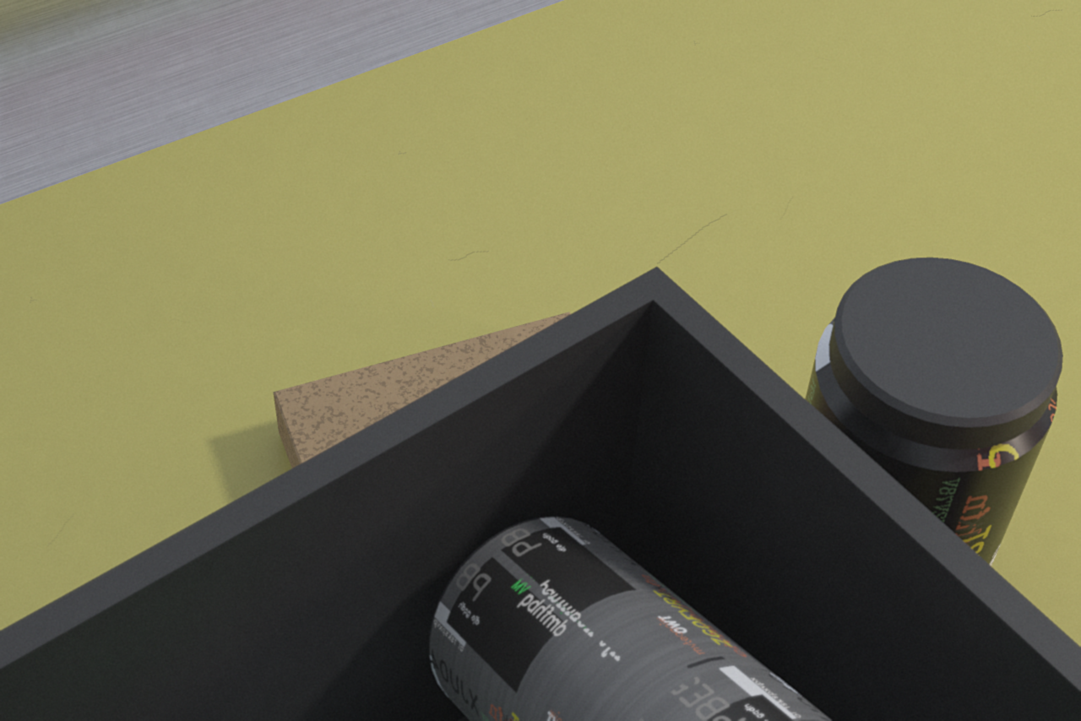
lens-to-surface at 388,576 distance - 18.6 inches
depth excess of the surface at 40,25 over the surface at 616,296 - 11.2 inches
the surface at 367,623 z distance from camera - 18.9 inches
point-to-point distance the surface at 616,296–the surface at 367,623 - 4.7 inches
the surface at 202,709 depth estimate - 17.8 inches
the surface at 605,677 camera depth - 16.7 inches
